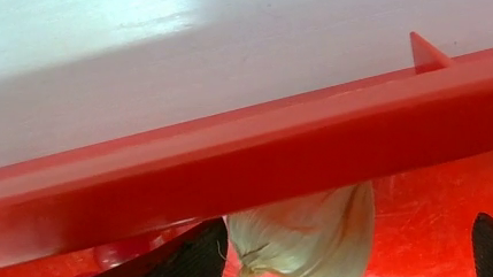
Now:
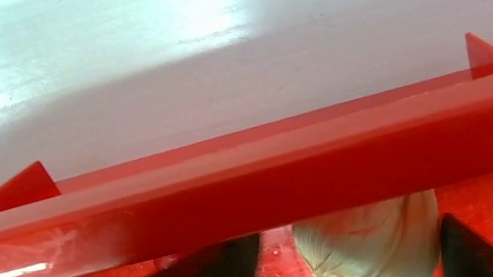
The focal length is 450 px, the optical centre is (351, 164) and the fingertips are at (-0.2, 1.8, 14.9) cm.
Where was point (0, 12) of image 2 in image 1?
out of view
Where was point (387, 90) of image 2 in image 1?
[332, 86]
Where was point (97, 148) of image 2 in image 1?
[32, 135]
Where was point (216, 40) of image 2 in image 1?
[160, 26]
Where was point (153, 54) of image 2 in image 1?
[93, 37]
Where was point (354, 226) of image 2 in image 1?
[298, 222]
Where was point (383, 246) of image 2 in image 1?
[325, 240]
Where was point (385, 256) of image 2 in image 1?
[327, 250]
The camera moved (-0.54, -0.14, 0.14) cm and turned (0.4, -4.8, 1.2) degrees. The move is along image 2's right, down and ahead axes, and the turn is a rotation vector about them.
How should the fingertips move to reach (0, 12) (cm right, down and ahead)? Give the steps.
In image 1: out of view, so can't triangulate
Estimated depth ≈ 13.9 cm
Right of the camera = (x - centre x) × depth / focal length = (0 - 351) × 13.9 / 450 = -10.8 cm
Down from the camera = (y - centre y) × depth / focal length = (12 - 164) × 13.9 / 450 = -4.7 cm
Offset = (right, down, depth) - fingertips = (-10.8, -4.7, 13.9) - (-0.2, 1.8, 14.9) = (-10.6, -6.5, -1.0) cm
Is that point where the fingertips would close? no
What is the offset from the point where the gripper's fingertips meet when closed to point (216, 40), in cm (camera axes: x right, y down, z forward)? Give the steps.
In image 1: (160, 26)
Lens distortion: small, but the point shifts too little to triangulate reliably
Estimated depth ≈ 14.4 cm
Right of the camera = (x - centre x) × depth / focal length = (216 - 351) × 14.4 / 450 = -4.3 cm
Down from the camera = (y - centre y) × depth / focal length = (40 - 164) × 14.4 / 450 = -4.0 cm
Offset = (right, down, depth) - fingertips = (-4.3, -4.0, 14.4) - (-0.2, 1.8, 14.9) = (-4.1, -5.8, -0.5) cm
Is that point where the fingertips would close? no
